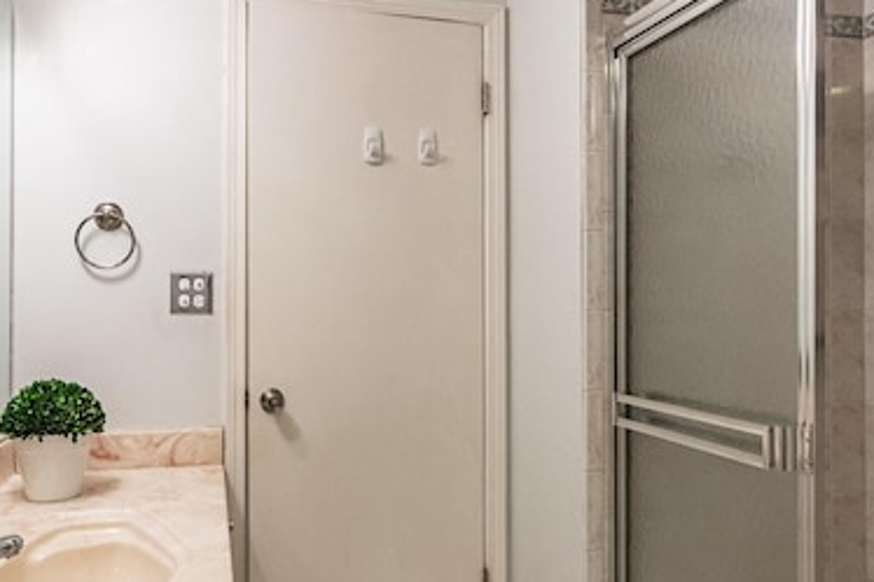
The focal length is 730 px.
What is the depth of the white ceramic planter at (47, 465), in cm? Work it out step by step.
Endpoints: (15, 460), (89, 460)
Physical size ≈ 16.5 cm
Apparent size = 89 - 15 = 74 px
Depth = focal length * physical size / apparent size = 730 * 16.5 / 74 = 162.8 cm
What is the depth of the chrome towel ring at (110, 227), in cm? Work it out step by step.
Endpoints: (106, 201), (106, 278)
Physical size ≈ 20.6 cm
Apparent size = 278 - 201 = 77 px
Depth = focal length * physical size / apparent size = 730 * 20.6 / 77 = 195.3 cm
